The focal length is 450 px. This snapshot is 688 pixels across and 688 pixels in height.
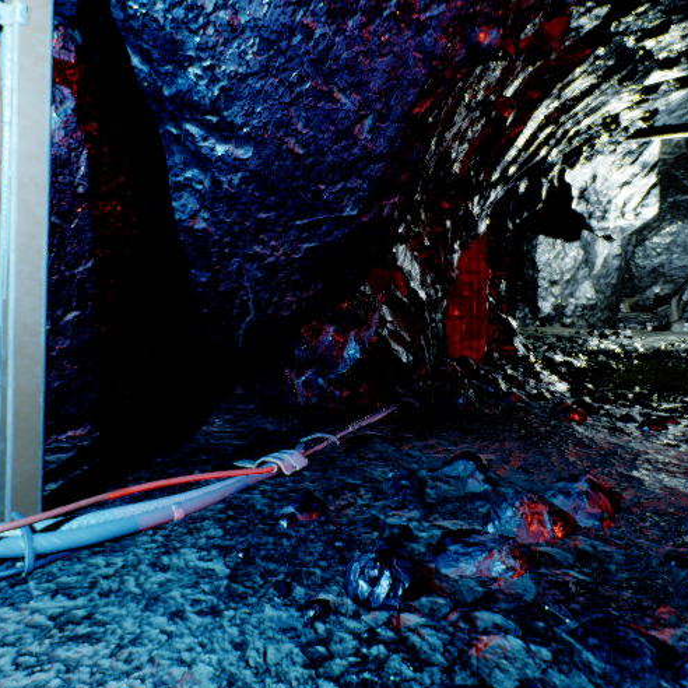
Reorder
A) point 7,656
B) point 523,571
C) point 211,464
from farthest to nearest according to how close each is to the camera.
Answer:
1. point 211,464
2. point 523,571
3. point 7,656

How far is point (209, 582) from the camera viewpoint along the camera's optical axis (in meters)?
1.53

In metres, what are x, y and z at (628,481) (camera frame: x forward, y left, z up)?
(2.29, -1.48, -0.71)

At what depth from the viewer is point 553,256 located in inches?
503

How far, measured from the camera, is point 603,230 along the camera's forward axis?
10.5 meters

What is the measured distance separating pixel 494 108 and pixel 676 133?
22.6 ft

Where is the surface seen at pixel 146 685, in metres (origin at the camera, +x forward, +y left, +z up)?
(1.14, 0.46, -0.79)

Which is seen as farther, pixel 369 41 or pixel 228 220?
pixel 228 220

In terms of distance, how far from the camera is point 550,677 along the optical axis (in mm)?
1116

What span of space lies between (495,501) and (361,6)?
229cm

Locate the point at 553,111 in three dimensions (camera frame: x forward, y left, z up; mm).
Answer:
(4069, -2029, 2255)

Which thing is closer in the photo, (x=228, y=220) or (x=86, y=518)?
(x=86, y=518)

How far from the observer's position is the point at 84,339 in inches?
112

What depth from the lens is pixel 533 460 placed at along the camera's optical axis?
2.68 m

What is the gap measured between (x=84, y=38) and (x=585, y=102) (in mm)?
4302

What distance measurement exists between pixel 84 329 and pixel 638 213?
39.1 feet

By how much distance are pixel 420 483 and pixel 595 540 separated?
78 cm

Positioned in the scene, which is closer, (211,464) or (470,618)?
(470,618)

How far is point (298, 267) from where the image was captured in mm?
3156

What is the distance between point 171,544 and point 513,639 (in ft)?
3.99

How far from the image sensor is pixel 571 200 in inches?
362

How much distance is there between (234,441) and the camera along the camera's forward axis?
316cm

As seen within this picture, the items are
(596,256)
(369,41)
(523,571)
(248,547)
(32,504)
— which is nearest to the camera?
(523,571)
